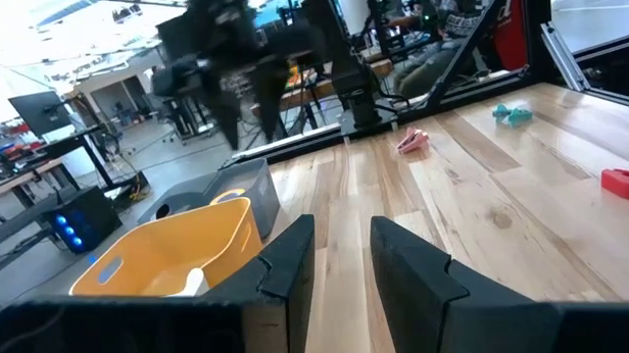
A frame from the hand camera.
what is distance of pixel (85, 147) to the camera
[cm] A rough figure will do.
It's roughly 365 cm from the lens.
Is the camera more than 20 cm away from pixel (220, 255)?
yes
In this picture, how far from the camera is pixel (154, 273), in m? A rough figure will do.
Around 0.48 m.
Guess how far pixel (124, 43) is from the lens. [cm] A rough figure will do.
I'd say 453 cm.
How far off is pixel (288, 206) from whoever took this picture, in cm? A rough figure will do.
57 cm from the camera.
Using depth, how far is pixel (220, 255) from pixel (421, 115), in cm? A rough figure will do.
Around 56 cm.
